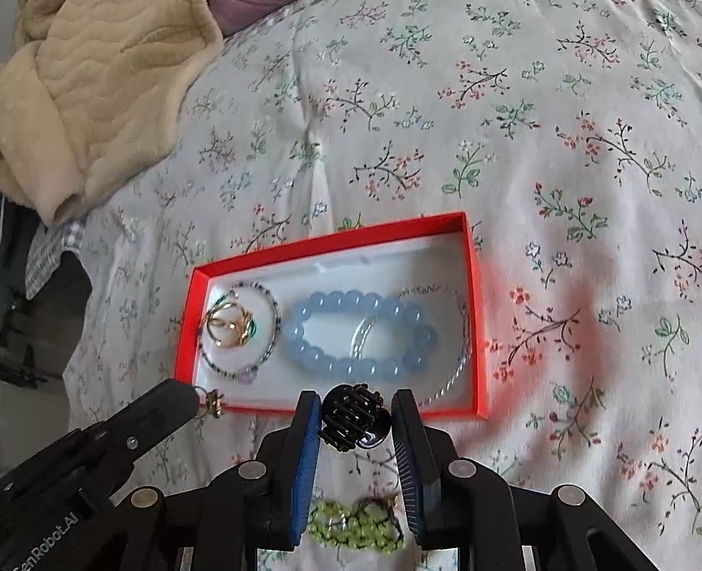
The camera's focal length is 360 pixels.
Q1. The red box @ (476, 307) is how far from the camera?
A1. around 6in

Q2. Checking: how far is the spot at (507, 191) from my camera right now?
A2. around 8in

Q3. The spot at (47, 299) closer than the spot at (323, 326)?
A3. no

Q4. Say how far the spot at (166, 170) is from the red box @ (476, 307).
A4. around 16in

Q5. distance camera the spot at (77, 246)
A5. around 23in

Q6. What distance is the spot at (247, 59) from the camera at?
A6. around 14in

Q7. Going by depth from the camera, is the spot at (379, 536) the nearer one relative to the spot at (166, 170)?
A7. yes

